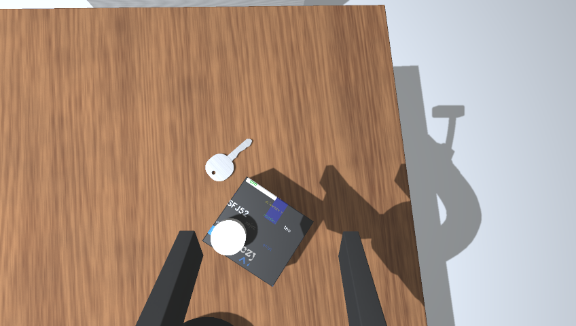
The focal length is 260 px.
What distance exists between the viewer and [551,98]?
1126 mm

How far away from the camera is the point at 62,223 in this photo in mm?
263

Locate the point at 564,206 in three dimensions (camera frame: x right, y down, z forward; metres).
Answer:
(1.141, 0.181, 1.084)

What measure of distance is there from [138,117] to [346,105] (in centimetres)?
23.1

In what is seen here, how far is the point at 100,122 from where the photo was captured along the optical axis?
0.905 ft

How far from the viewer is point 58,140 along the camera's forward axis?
26.9 centimetres

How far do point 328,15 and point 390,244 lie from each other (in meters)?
0.280

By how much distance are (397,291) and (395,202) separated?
99 mm

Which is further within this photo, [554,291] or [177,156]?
[554,291]

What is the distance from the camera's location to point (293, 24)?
12.25 inches

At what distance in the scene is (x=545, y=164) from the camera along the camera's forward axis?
3.586 feet

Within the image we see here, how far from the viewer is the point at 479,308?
1.001m

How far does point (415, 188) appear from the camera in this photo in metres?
1.016

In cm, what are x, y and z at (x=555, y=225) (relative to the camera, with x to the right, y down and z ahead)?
(108.9, 25.3, 107.1)

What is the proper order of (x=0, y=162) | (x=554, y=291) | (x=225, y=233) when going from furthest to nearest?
(x=554, y=291), (x=0, y=162), (x=225, y=233)

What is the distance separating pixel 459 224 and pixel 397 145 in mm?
929

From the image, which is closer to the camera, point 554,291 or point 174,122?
point 174,122
